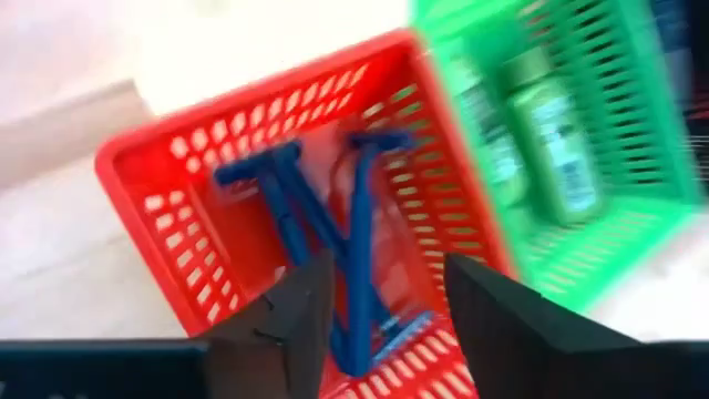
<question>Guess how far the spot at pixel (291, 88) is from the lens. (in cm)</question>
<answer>approx. 13.7 centimetres</answer>
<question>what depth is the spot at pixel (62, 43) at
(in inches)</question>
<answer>approx. 6.1 inches</answer>
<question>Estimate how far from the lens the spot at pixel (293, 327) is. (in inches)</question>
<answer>approx. 2.5 inches</answer>
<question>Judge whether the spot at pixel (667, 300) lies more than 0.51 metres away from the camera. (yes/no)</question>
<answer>no</answer>
